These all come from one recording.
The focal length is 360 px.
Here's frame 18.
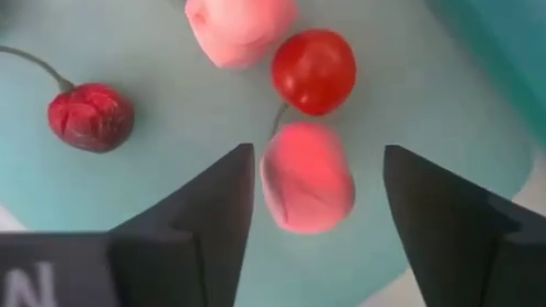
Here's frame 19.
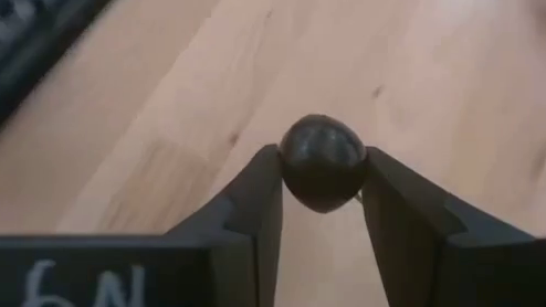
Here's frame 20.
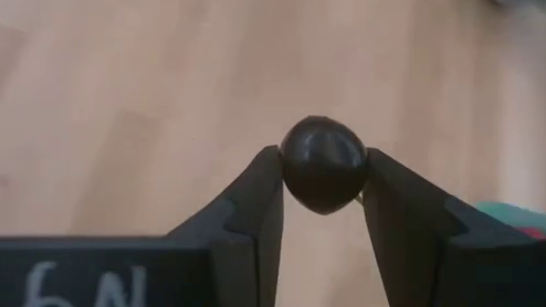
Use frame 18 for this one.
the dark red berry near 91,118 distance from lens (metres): 0.112
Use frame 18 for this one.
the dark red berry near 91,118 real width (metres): 0.026
